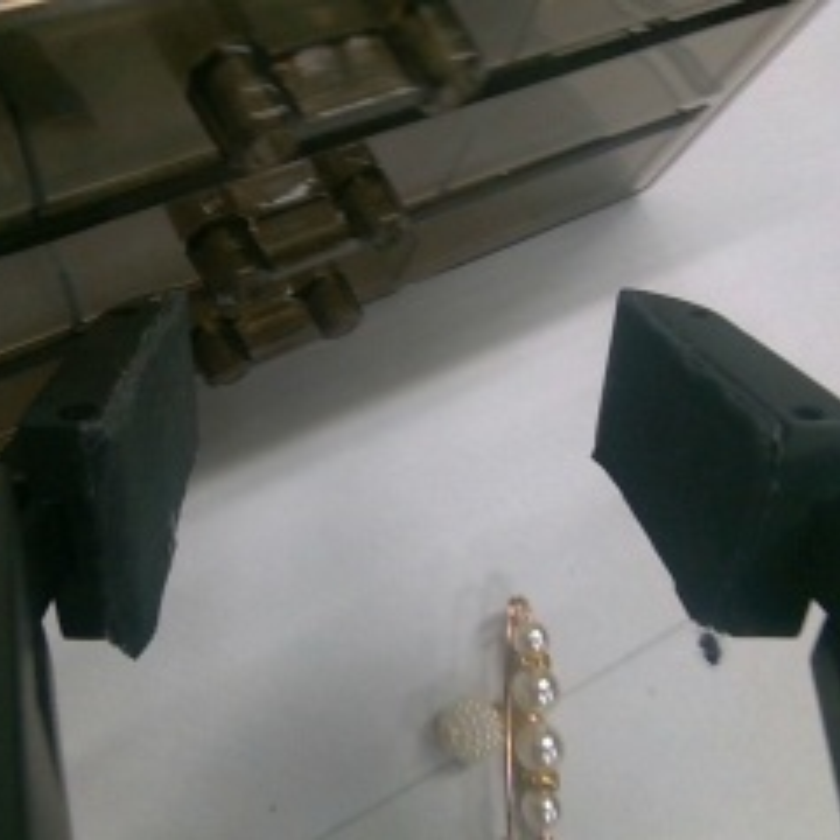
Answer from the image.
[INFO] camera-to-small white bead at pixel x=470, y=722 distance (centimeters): 14.4
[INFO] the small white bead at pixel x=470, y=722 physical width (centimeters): 1.2
